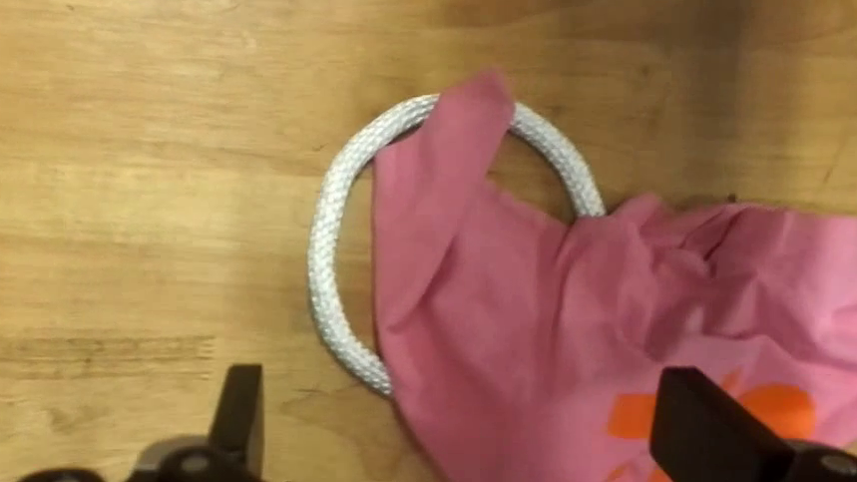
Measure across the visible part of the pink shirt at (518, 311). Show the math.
Actual span ≈ 25.8 cm
Edge pixels: (342, 363), (844, 217)
Span in pixels = √((844 − 342)² + (363 − 217)²) = 523 px
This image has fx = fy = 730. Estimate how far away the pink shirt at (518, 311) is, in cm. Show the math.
Distance = focal length × actual span ÷ span in pixels = 730 × 25.8 ÷ 523 = 36.0 cm
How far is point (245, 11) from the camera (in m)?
0.35
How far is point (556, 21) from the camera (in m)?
0.37
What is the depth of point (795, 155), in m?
0.38
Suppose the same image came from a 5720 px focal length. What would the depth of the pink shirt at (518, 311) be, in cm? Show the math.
Distance = focal length × actual span ÷ span in pixels = 5720 × 25.8 ÷ 523 = 282.2 cm
